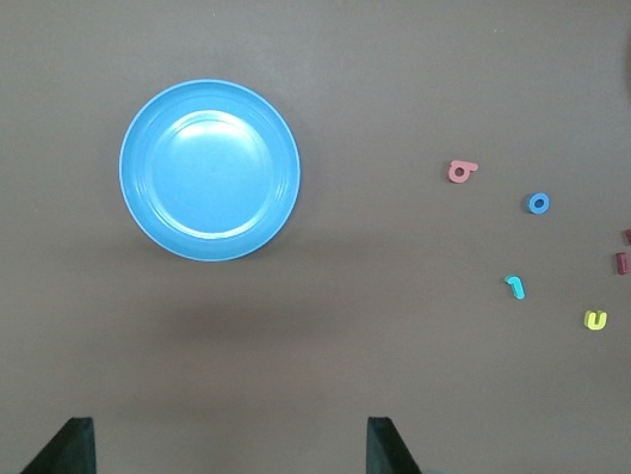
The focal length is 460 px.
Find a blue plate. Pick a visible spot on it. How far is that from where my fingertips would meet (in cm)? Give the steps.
Where the fingertips would meet: pixel (232, 427), depth ≈ 16.4 cm
Blue plate: pixel (208, 152), depth ≈ 51.8 cm
Forward = object depth - fingertip depth = 51.8 - 16.4 = 35.4 cm
Right of the fingertips ≈ -4.9 cm
Down from the fingertips ≈ -17.4 cm
Straight-line distance = sqrt(forward^2 + right^2 + down^2) = sqrt(35.4^2 + (-4.9)^2 + (-17.4)^2) = 39.7 cm
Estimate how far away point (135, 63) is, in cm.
49.9
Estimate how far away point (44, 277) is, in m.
0.547
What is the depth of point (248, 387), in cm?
58.8
